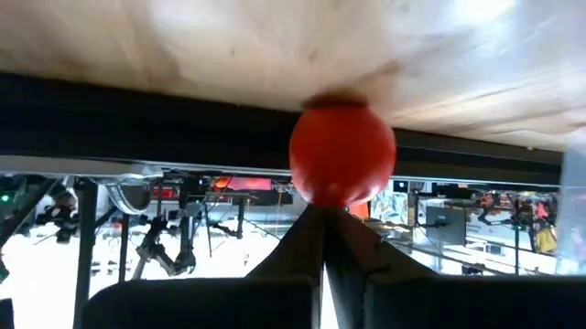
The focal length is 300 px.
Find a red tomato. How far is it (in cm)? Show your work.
Pixel: (341, 153)
Edges: (289, 156), (396, 156)
Size in pixels = 396 - 289 = 107 px
Physical size ≈ 3.2 cm
Depth = focal length · physical size / size in pixels = 300 · 3.2 / 107 = 9.0 cm
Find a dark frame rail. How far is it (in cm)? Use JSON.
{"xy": [183, 119], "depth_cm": 9.7}
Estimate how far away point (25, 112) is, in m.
0.08
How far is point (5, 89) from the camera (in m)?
0.08
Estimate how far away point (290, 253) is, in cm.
6.8
